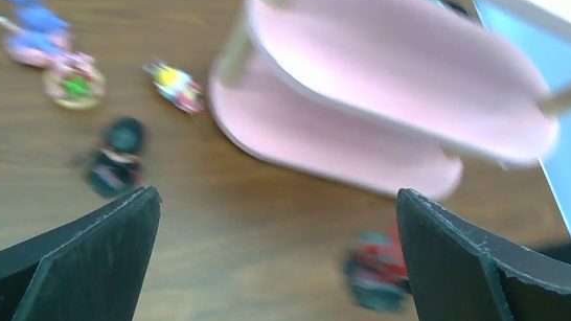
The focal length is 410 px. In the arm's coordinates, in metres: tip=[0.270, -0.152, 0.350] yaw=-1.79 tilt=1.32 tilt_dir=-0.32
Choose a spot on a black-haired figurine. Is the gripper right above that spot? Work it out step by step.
Black-haired figurine: pixel (119, 150)
Where the gripper would land: (167, 284)
Offset right in the picture ≈ -0.068 m
Offset up in the picture ≈ 0.108 m
Picture right, in the arm's axes = (cos(yaw), sin(yaw)) = (cos(-1.79), sin(-1.79)) = (-0.217, -0.976)
Picture up, in the arm's axes = (-sin(yaw), cos(yaw)) = (0.976, -0.217)
Move = offset right × picture right + offset up × picture up = -0.068 × (-0.217, -0.976) + 0.108 × (0.976, -0.217) = (0.120, 0.043) m
Target = tip + move = (0.270, -0.152) + (0.120, 0.043) = (0.390, -0.109) m
Distance to move = √(0.120² + 0.043²) = 0.127 m
Lined up (within 0.02 m)? 0.127 ≥ 0.02, so no
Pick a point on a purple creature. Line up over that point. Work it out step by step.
Purple creature: pixel (38, 37)
Where the gripper would land: (167, 284)
Offset right in the picture ≈ -0.177 m
Offset up in the picture ≈ 0.244 m
Picture right, in the arm's axes = (cos(yaw), sin(yaw)) = (cos(-1.79), sin(-1.79)) = (-0.217, -0.976)
Picture up, in the arm's axes = (-sin(yaw), cos(yaw)) = (0.976, -0.217)
Move = offset right × picture right + offset up × picture up = -0.177 × (-0.217, -0.976) + 0.244 × (0.976, -0.217) = (0.277, 0.120) m
Target = tip + move = (0.270, -0.152) + (0.277, 0.120) = (0.547, -0.032) m
Distance to move = √(0.277² + 0.120²) = 0.302 m
Lined up already (within 0.02 m)? 0.302 ≥ 0.02, so no
